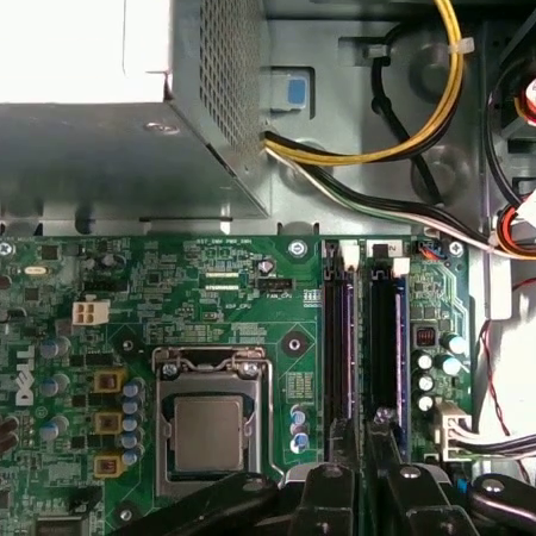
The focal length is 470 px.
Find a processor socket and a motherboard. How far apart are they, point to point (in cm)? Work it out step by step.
Processor socket: at (209, 429), depth ≈ 20.5 cm
Motherboard: at (95, 321), depth ≈ 20.2 cm
Difference in the image plane ≈ 6.8 cm
Depth difference = 20.5 - 20.2 = 0.3 cm
Total distance = sqrt(difference in the image plane^2 + depth difference^2) = sqrt(6.8^2 + 0.3^2) = 6.8 cm
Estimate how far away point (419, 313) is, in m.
0.21
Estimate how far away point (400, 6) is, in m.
0.22
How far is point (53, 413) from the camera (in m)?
0.21
